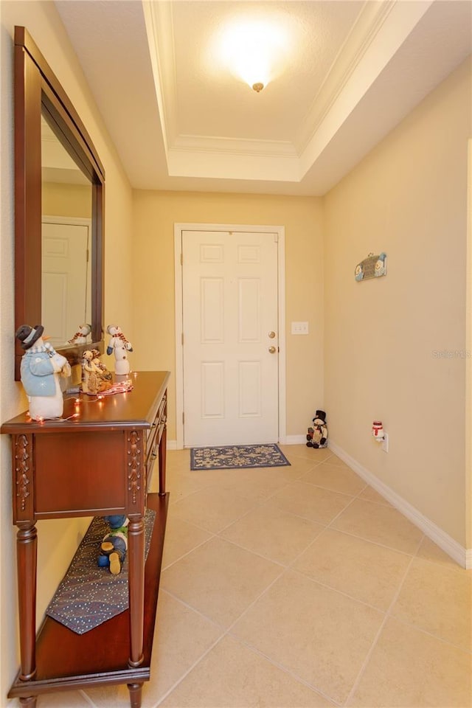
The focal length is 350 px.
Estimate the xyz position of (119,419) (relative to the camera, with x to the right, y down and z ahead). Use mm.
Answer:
(-329, 185, 999)

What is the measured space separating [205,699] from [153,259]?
118 inches

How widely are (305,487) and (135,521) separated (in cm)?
179

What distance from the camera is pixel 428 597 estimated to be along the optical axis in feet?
4.94

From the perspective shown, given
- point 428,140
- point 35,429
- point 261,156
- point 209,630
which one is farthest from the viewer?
point 261,156

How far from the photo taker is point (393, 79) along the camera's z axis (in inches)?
70.8

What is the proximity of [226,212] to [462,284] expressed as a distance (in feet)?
7.36

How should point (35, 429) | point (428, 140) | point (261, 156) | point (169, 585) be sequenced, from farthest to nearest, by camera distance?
1. point (261, 156)
2. point (428, 140)
3. point (169, 585)
4. point (35, 429)

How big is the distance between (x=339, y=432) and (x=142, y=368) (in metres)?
1.90

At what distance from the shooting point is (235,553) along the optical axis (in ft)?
5.92

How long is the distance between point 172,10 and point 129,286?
1844mm

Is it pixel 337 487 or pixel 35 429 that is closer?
pixel 35 429

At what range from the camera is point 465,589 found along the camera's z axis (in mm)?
1549

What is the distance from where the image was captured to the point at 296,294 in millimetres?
3469

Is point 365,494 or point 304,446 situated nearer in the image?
point 365,494

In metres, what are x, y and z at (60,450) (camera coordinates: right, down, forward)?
(-0.49, 0.27, 0.99)

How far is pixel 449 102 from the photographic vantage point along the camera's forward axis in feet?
5.76

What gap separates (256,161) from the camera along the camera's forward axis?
3002 mm

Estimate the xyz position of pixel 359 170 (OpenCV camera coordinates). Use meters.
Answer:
(0.95, -1.41, 2.71)

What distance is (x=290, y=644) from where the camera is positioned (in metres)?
1.28

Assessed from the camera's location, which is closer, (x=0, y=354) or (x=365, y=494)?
(x=0, y=354)

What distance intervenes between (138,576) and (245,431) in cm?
245

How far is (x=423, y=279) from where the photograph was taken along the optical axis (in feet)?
6.49
